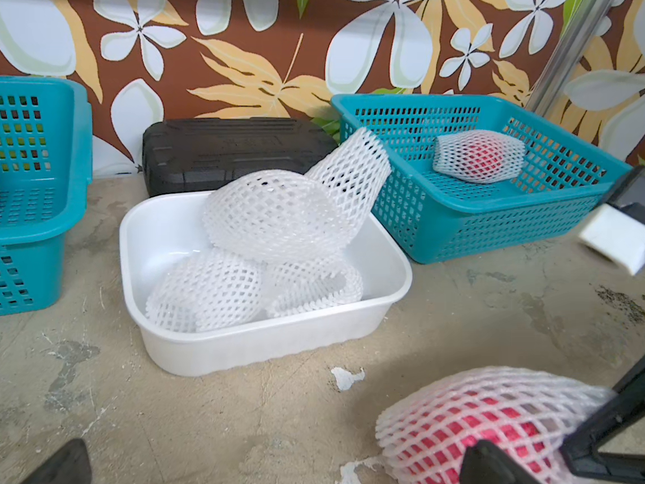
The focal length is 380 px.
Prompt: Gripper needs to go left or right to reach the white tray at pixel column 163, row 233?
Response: Left.

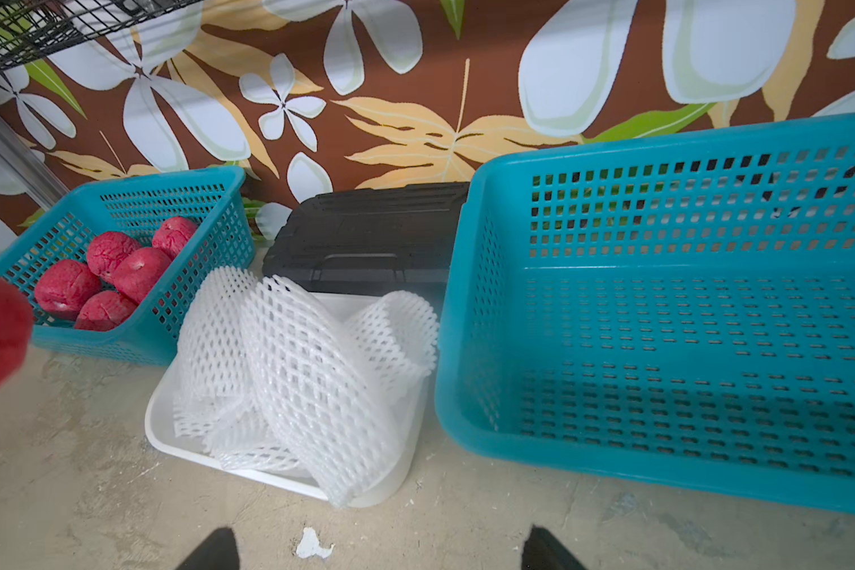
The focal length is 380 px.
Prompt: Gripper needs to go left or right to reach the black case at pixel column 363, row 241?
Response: Left.

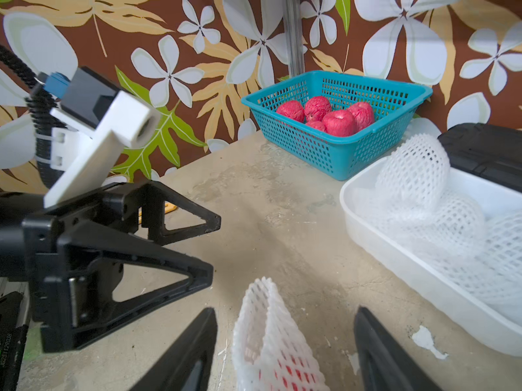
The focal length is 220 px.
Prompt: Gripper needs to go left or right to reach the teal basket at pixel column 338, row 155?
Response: Right.

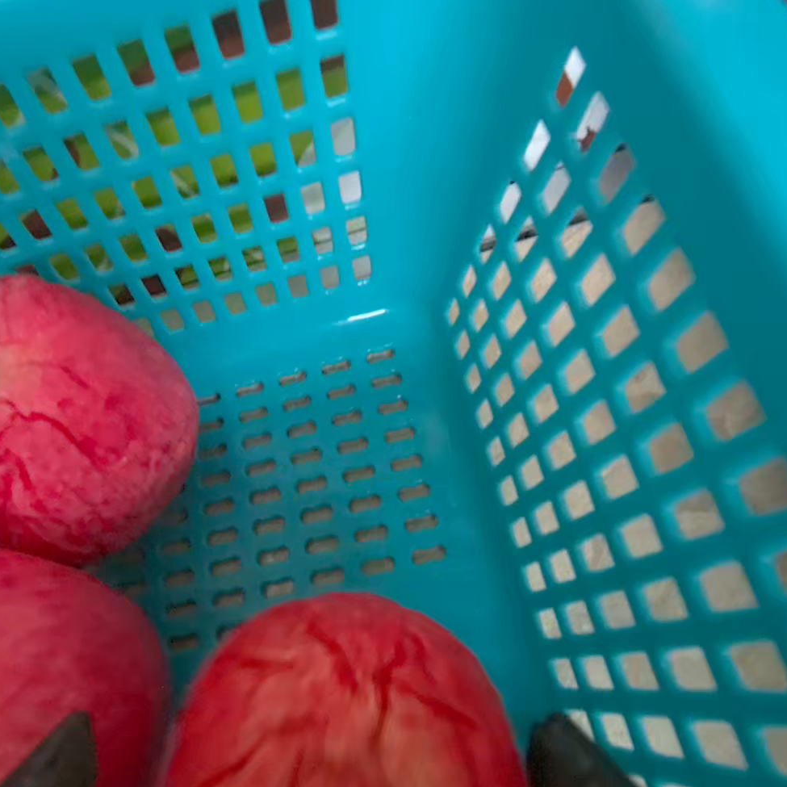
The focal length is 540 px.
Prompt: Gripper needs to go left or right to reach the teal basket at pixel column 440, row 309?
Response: Right.

